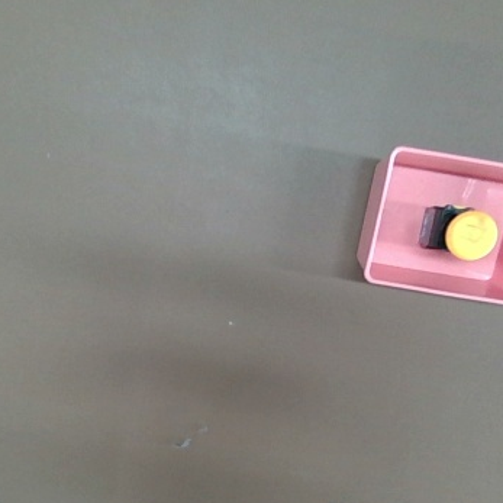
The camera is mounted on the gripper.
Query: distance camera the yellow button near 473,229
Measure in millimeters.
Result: About 435 mm.
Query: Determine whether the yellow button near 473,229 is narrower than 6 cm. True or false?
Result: True.
